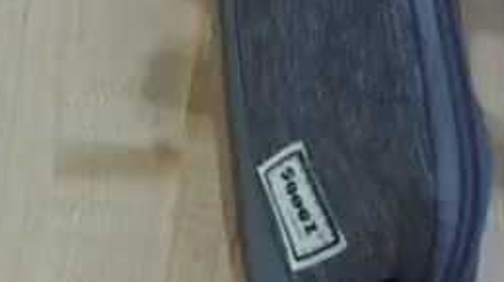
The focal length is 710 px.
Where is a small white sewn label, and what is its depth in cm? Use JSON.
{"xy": [312, 232], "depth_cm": 22.2}
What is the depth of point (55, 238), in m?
0.253
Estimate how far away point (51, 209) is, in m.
0.257
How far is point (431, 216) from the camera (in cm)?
19.7
